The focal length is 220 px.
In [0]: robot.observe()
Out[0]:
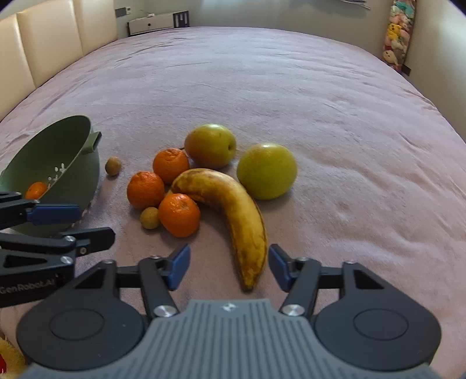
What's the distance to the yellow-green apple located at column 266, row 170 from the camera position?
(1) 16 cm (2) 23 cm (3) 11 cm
2
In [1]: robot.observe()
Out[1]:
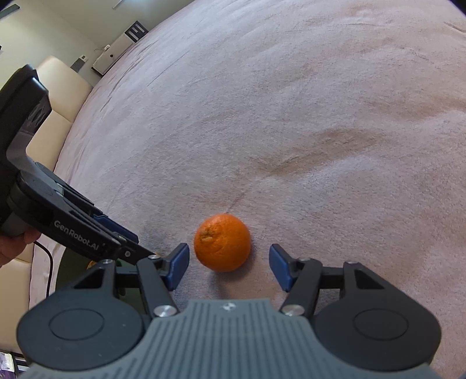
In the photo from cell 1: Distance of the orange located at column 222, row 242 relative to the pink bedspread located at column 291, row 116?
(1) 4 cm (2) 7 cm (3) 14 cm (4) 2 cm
3
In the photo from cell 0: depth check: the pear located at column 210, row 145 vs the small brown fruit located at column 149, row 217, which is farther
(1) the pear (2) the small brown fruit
1
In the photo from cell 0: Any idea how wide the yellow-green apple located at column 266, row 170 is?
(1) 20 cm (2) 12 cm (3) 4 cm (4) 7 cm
4
